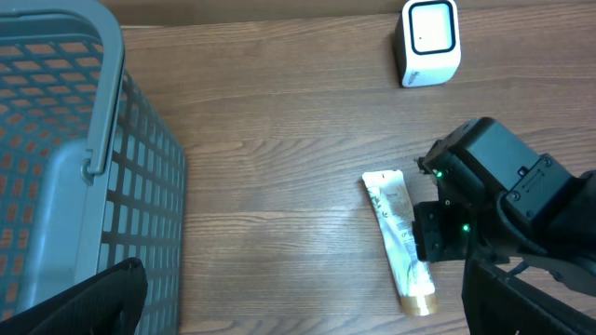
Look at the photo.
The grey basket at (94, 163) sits 206 mm from the gripper's fingertips.
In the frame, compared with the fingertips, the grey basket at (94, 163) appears higher.
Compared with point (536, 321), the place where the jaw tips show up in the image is higher.
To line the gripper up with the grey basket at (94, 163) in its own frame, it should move 155 mm left and 24 mm down.
